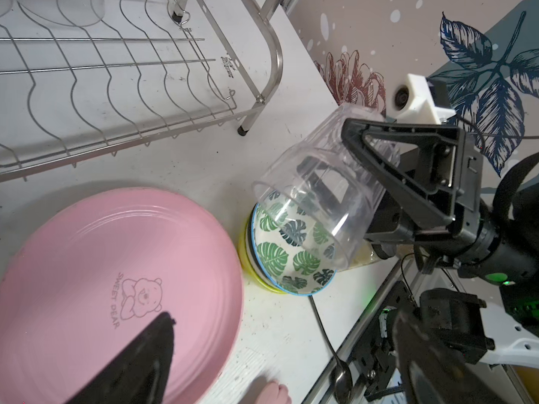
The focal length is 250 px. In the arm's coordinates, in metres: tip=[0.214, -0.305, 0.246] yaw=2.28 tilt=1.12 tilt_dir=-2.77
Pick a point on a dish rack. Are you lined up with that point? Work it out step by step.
Dish rack: at (53, 96)
Where the gripper would land if lowered straight down: (152, 337)
Error right in the picture ~ -0.161 m
Error up in the picture ~ 0.225 m
Picture right, in the arm's axes = (cos(yaw), sin(yaw)) = (cos(2.28), sin(2.28)) = (-0.651, 0.759)
Picture up, in the arm's axes = (-sin(yaw), cos(yaw)) = (-0.759, -0.651)
Move = error right * picture right + error up * picture up = -0.161 * (-0.651, 0.759) + 0.225 * (-0.759, -0.651) = (-0.066, -0.269) m
Target = tip + move = (0.214, -0.305) + (-0.066, -0.269) = (0.148, -0.574) m
Length of the move = sqrt((-0.066)**2 + (-0.269)**2) = 0.277 m
Lined up (within 0.02 m)? 0.277 >= 0.02, so no
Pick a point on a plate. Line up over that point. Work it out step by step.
Plate: at (132, 255)
Where the gripper would land if lowered straight down: (152, 337)
Error right in the picture ~ -0.038 m
Error up in the picture ~ 0.067 m
Picture right, in the arm's axes = (cos(yaw), sin(yaw)) = (cos(2.28), sin(2.28)) = (-0.651, 0.759)
Picture up, in the arm's axes = (-sin(yaw), cos(yaw)) = (-0.759, -0.651)
Move = error right * picture right + error up * picture up = -0.038 * (-0.651, 0.759) + 0.067 * (-0.759, -0.651) = (-0.026, -0.072) m
Target = tip + move = (0.214, -0.305) + (-0.026, -0.072) = (0.188, -0.377) m
Length of the move = sqrt((-0.026)**2 + (-0.072)**2) = 0.077 m
Lined up before the move (within 0.02 m)? 0.077 >= 0.02, so no
